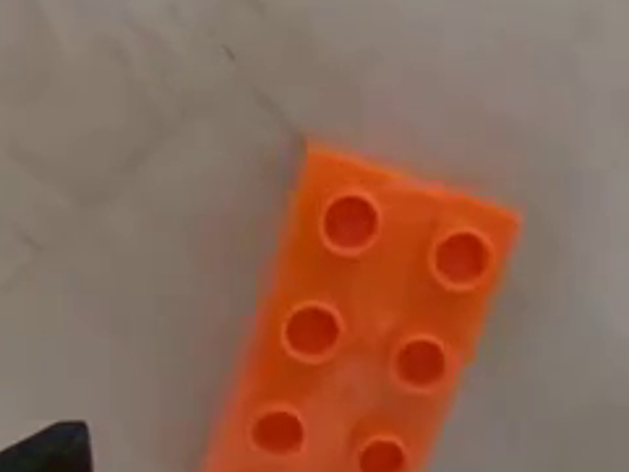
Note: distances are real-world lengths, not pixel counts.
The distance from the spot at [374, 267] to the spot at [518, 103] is 36 mm.
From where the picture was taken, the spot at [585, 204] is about 132 mm away.
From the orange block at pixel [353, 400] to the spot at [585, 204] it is 48 mm.
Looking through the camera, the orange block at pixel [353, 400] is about 117 mm away.
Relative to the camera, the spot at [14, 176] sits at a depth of 126 mm.
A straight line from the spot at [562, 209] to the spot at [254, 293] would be 49 mm long.
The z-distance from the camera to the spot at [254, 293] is 132 mm.
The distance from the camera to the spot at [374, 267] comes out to 113 mm.
